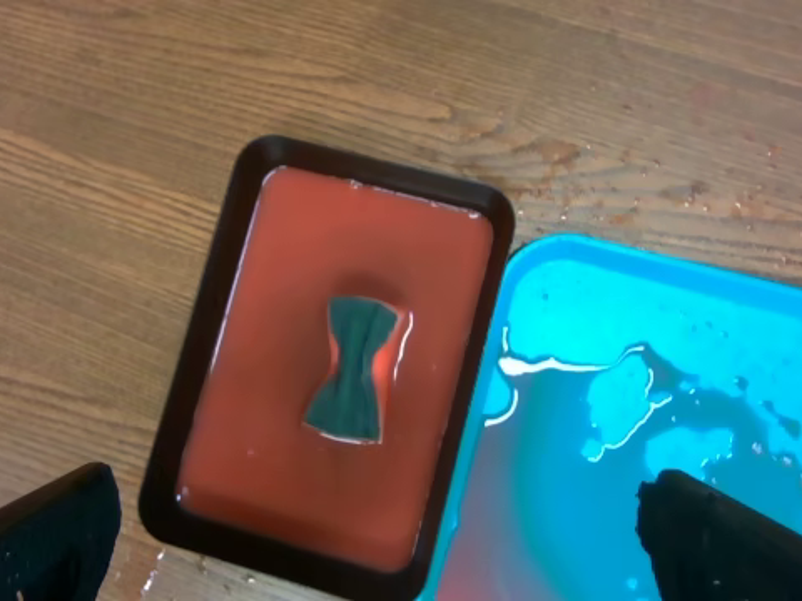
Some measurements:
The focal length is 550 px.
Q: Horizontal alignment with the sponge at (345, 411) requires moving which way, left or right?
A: left
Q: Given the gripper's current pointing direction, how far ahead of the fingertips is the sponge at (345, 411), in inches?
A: 8.3
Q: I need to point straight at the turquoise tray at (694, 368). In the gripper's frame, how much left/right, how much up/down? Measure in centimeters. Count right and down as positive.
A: (+21.0, +12.8)
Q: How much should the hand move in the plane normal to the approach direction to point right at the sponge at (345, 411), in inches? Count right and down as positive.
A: (-0.9, +5.6)
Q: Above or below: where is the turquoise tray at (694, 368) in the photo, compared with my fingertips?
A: above
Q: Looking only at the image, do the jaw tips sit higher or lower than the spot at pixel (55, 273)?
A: lower
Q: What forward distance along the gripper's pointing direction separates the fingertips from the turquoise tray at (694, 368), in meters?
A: 0.237
